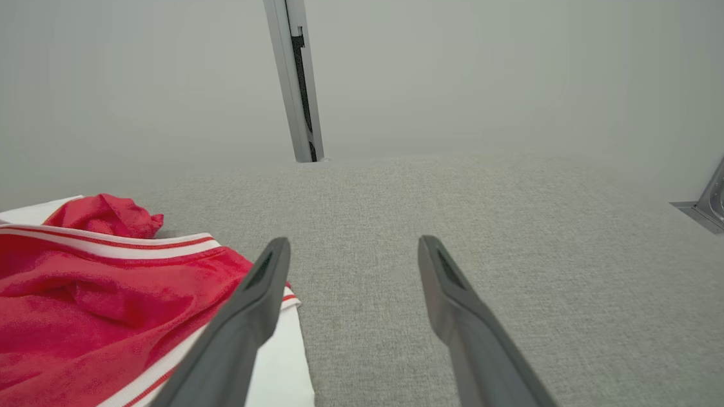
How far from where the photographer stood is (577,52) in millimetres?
580

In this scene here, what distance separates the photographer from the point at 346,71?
1.960 ft

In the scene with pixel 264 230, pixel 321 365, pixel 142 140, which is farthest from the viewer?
pixel 142 140

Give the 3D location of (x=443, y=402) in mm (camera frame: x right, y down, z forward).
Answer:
(41, 101, 166)

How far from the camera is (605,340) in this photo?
192 millimetres

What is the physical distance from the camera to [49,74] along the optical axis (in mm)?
554

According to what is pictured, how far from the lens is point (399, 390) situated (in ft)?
0.559

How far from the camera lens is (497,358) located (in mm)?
68

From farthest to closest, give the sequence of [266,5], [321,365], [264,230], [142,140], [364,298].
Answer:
[142,140] → [266,5] → [264,230] → [364,298] → [321,365]

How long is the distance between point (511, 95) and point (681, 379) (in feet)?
1.832

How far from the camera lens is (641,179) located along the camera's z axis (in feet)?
2.394

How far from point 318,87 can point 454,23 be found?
27.1 cm

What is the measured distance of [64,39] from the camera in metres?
0.524

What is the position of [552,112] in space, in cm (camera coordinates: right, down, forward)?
(38.2, -18.2, 64.4)

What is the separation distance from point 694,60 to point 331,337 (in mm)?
830

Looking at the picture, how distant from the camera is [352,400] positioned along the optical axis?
6.56 inches

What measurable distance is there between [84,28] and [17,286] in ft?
1.873

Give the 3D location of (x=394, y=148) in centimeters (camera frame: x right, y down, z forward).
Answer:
(6.9, -12.0, 69.0)

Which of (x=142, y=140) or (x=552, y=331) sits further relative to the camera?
(x=142, y=140)

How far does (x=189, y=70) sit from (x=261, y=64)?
137 millimetres

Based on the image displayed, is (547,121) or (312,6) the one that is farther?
(547,121)

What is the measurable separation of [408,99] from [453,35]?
0.444 ft

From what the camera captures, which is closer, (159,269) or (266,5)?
(159,269)
